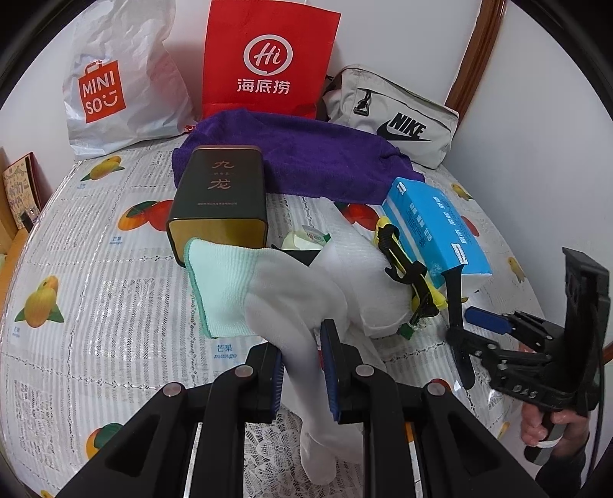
> Estimate the camera's range to the spot at pixel 434,341.
20.3 centimeters.
> What's the straight distance from the spot at pixel 219,109 over to the spot at pixel 434,341?
49.7 centimeters.
> What is the distance between the camera and the spot at pixel 149,273?
18.4 centimeters.
> what depth is the spot at pixel 219,109 at
35.3 centimeters.
> How distant is the spot at pixel 294,134 from the spot at pixel 402,267?
34.6 centimeters.
> quick check: the spot at pixel 277,228 or the spot at pixel 137,254 closer to cam?
The spot at pixel 137,254.
